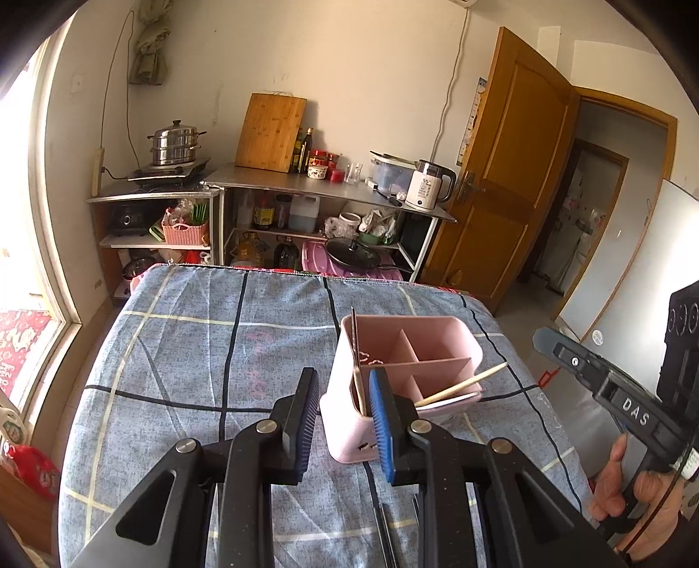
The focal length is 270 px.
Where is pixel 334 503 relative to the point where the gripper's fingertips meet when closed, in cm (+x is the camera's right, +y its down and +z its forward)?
(-1.2, 17.2, 9.5)

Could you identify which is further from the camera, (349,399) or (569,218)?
(569,218)

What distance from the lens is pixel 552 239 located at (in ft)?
8.532

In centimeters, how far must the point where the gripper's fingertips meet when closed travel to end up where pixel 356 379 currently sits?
9.4

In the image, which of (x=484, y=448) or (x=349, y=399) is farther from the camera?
(x=349, y=399)

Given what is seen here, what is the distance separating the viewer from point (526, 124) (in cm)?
99.4

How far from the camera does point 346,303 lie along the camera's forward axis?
19.76 inches

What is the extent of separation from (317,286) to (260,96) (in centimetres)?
127.1

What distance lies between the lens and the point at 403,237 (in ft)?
5.282

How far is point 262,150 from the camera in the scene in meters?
1.218

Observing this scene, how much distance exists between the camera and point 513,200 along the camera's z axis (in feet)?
4.295

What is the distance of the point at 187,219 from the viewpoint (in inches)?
40.37

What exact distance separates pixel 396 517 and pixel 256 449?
0.259m

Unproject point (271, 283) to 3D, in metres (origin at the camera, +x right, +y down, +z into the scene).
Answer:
(-0.142, -0.043, 0.499)

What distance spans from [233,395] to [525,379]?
20.08 inches

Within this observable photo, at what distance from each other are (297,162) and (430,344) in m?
1.354

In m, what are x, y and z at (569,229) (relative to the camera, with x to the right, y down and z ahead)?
(2.980, -1.021, 2.544)

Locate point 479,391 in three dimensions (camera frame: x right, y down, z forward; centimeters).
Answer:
(14.5, 9.2, 25.6)

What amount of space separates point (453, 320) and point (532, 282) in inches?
136.05

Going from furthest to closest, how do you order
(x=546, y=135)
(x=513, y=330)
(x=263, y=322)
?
(x=513, y=330) > (x=546, y=135) > (x=263, y=322)

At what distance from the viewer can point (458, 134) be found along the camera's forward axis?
4.451ft

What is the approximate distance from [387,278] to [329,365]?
1096 mm

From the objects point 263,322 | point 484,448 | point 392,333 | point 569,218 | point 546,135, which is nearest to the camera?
point 484,448

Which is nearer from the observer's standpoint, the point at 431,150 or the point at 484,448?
the point at 484,448

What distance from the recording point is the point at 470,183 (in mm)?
1212

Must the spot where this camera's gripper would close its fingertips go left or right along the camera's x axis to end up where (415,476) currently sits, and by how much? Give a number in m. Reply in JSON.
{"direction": "right", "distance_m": 0.020}

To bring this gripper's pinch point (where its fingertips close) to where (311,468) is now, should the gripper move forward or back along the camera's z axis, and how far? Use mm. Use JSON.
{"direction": "forward", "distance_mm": 121}
